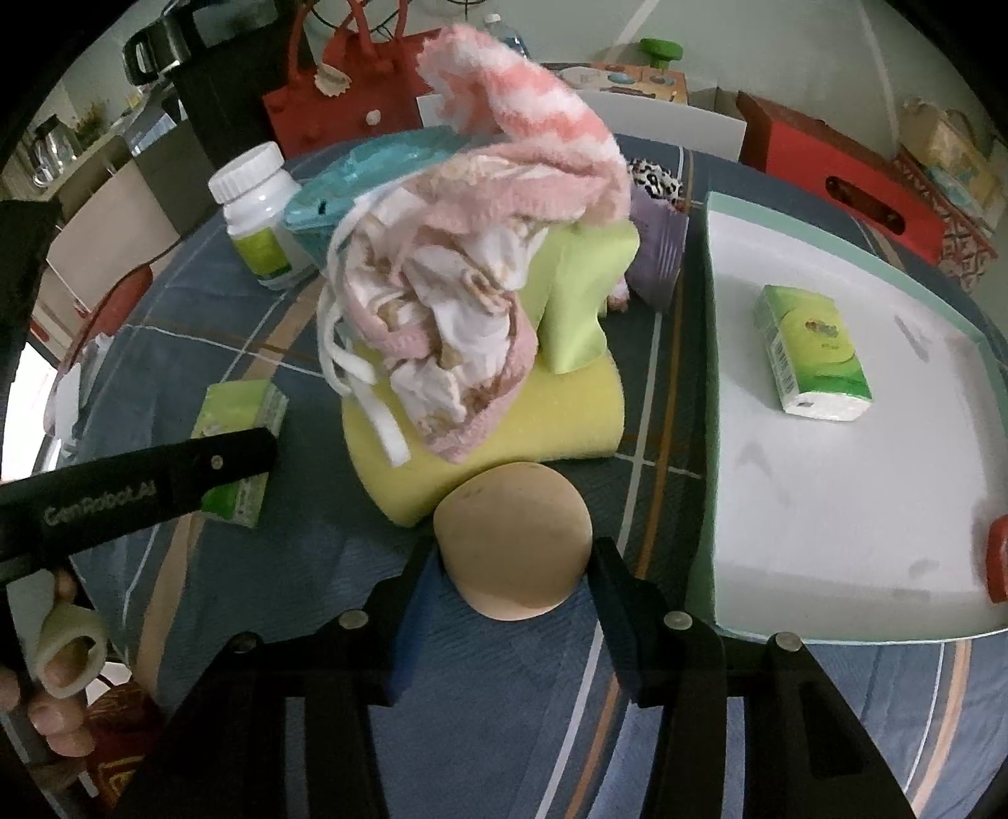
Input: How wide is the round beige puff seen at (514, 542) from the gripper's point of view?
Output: My estimate is 0.048 m.
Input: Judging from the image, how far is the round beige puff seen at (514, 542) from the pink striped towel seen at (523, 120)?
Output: Somewhere around 0.132 m.
